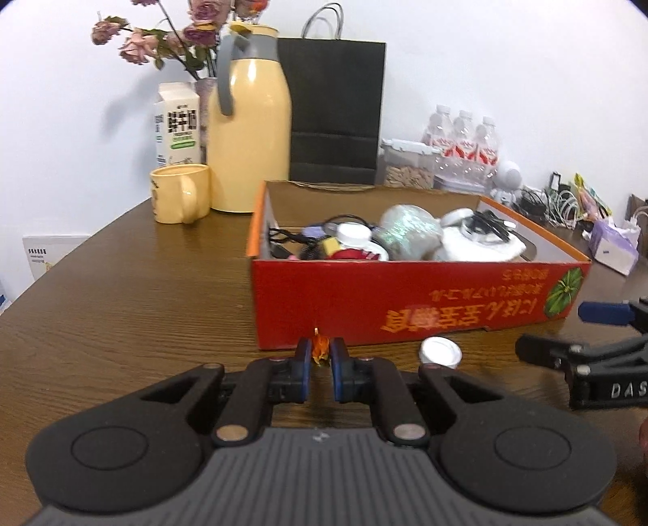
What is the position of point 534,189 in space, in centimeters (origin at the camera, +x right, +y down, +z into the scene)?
(56.5, -21.7, 64.1)

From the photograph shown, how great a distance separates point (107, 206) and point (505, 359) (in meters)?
0.943

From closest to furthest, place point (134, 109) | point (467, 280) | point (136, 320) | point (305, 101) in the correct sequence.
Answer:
point (467, 280)
point (136, 320)
point (305, 101)
point (134, 109)

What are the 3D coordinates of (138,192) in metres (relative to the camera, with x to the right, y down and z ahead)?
(-0.491, -0.209, 0.683)

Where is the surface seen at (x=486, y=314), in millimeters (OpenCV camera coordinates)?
(132, 36, 217)

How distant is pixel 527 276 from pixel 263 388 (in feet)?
0.729

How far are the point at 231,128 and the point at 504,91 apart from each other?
667 millimetres

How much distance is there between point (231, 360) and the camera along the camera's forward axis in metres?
0.193

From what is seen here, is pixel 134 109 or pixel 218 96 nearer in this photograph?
pixel 218 96

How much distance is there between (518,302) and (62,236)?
1.150 meters

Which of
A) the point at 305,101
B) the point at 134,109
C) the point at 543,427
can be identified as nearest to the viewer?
the point at 543,427

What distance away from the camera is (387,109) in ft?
1.998

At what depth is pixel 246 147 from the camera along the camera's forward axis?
0.415 m

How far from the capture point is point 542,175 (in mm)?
666

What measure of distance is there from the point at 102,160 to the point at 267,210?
677 mm

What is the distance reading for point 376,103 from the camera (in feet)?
1.651

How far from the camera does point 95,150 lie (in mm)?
616

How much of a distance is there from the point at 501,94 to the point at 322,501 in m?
0.849

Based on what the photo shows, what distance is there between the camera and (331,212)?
0.393 m

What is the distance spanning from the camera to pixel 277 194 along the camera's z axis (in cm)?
37.0

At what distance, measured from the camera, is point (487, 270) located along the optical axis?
0.632ft

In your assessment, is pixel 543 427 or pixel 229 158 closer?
pixel 543 427
